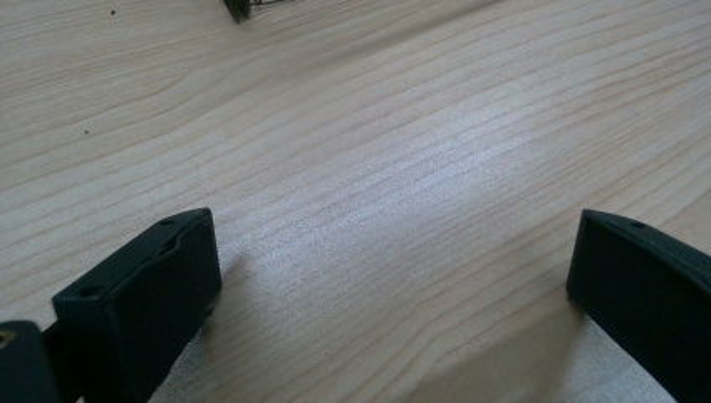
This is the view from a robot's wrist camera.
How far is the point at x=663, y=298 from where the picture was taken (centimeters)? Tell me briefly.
The estimated depth of the point at x=663, y=298 from the camera is 6.3cm.
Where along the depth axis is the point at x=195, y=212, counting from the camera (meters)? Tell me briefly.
From where the picture was taken, the point at x=195, y=212 is about 0.081m away.
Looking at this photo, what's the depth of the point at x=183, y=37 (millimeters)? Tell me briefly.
The camera sees the point at x=183, y=37 at a depth of 139mm.
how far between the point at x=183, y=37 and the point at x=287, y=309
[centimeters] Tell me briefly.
The segment joining the point at x=183, y=37 and the point at x=287, y=309 has a length of 11.2cm.
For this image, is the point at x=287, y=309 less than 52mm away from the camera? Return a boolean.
false
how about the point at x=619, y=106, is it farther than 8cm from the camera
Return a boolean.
true
